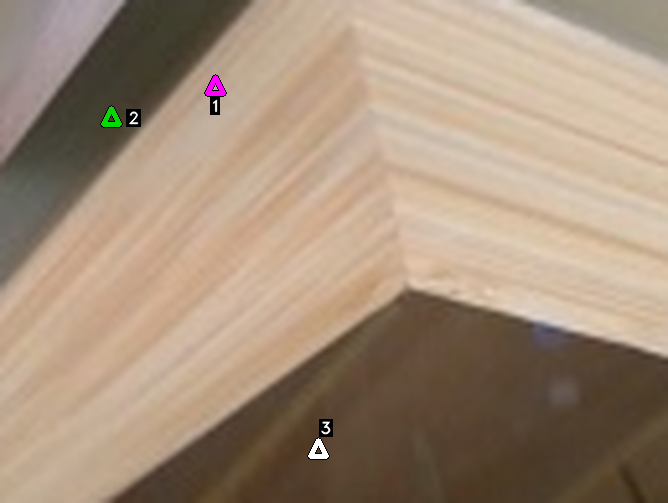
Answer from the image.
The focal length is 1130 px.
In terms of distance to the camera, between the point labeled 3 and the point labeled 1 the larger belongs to the point labeled 3.
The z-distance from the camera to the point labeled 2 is 2.9in.
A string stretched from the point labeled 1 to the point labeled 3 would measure 9.3in.
